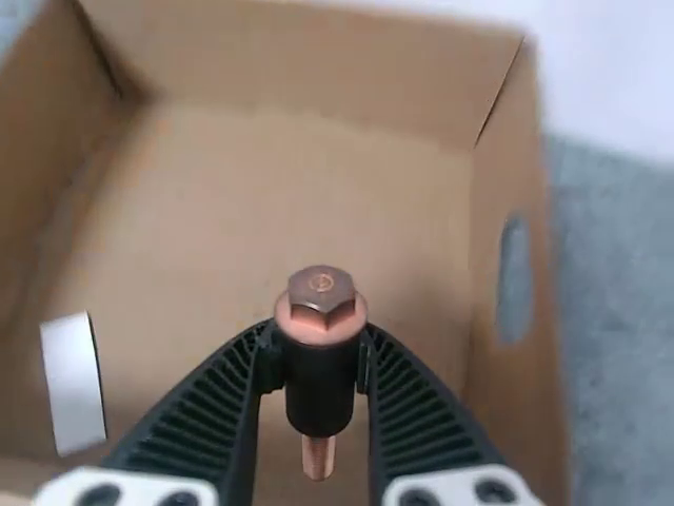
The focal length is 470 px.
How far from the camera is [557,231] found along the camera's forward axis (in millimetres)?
234

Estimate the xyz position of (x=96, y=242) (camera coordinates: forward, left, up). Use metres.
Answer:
(0.209, 0.110, 0.005)

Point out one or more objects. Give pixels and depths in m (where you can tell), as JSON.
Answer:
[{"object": "copper bolt", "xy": [321, 304]}, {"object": "cardboard box", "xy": [504, 170], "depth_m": 0.197}, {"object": "black sleeve", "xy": [318, 391], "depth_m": 0.121}]

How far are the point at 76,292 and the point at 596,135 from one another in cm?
27.0

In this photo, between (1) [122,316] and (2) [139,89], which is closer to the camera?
(1) [122,316]

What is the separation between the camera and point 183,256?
210 mm

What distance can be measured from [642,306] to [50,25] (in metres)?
0.279

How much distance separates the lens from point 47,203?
7.85 inches

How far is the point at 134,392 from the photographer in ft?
0.598

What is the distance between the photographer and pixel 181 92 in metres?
0.230

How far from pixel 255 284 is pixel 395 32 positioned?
0.119 metres

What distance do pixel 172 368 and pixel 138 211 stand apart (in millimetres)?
76

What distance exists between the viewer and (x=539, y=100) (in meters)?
0.181

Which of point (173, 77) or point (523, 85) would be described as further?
point (173, 77)

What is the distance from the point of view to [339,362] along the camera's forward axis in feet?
0.380

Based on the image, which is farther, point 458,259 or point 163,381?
point 458,259

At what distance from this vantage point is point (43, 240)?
0.199 metres

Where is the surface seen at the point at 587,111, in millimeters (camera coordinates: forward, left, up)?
(251, -126, 75)
